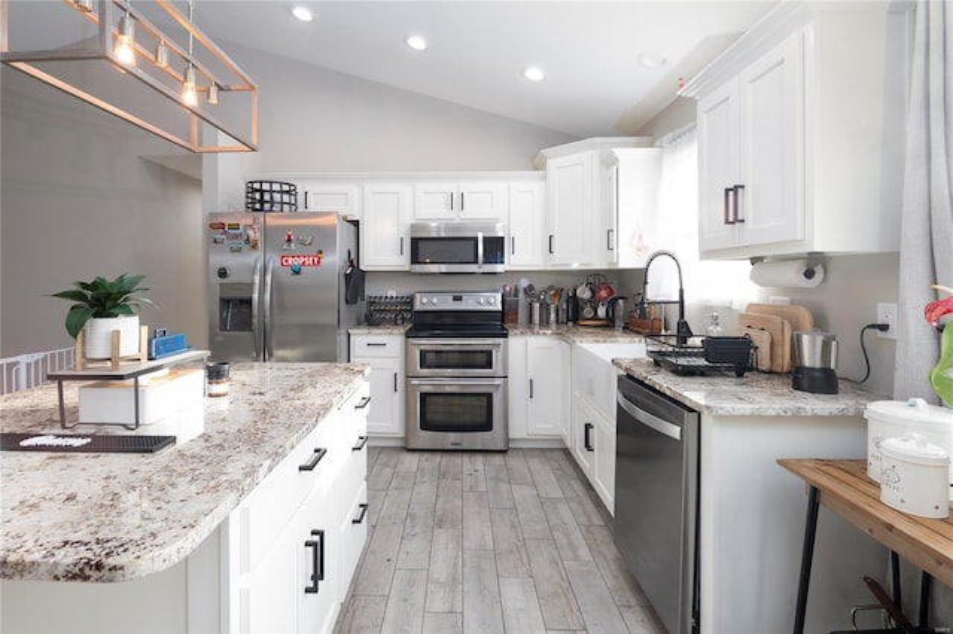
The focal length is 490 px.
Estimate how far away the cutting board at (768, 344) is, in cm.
197.0
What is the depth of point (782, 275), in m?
1.910
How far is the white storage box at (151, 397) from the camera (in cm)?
118.8
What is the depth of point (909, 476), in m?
1.023
